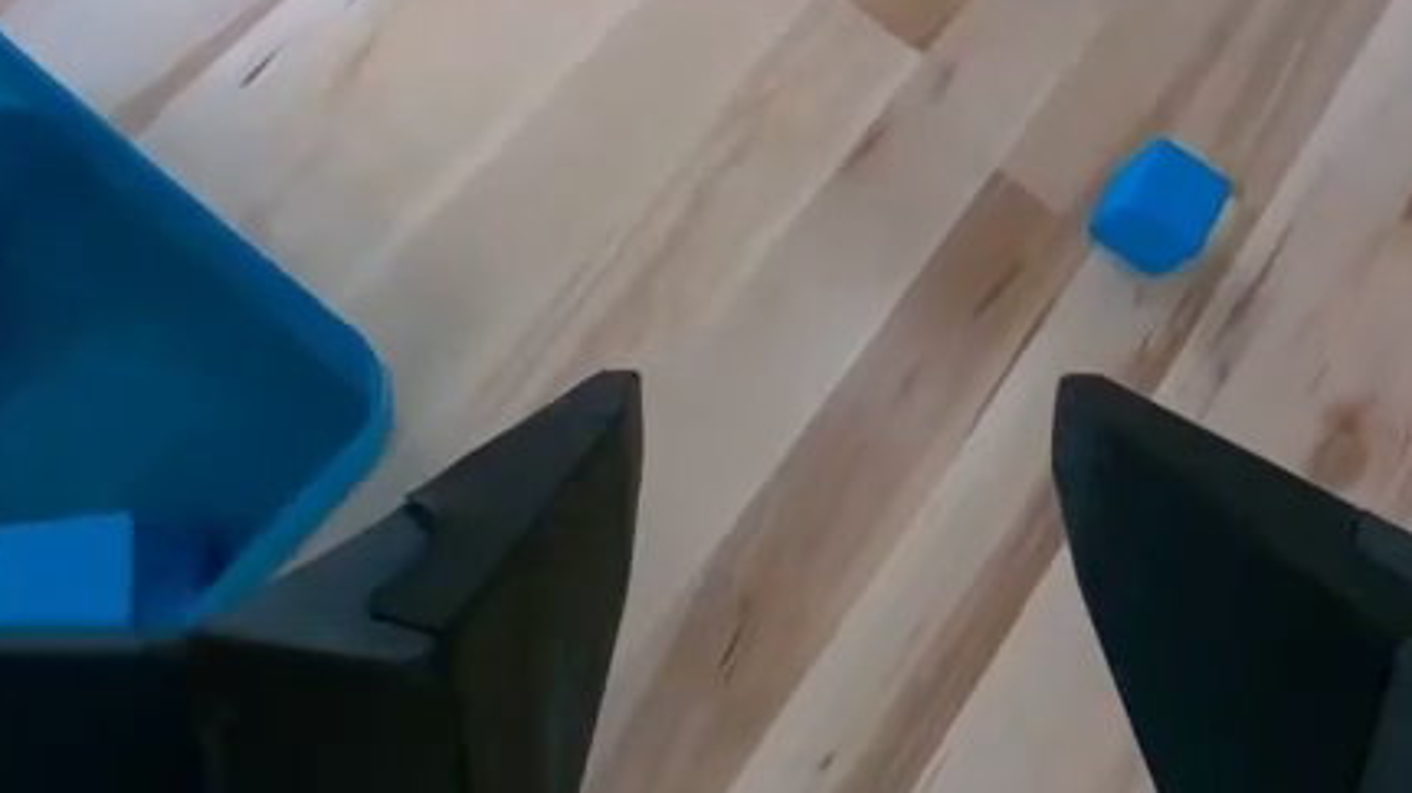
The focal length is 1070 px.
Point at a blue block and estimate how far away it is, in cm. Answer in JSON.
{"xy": [1167, 194], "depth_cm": 34.9}
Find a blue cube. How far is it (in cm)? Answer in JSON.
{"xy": [83, 575], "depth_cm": 23.9}
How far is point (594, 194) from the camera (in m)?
0.351
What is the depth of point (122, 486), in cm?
30.5
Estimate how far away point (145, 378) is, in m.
0.314
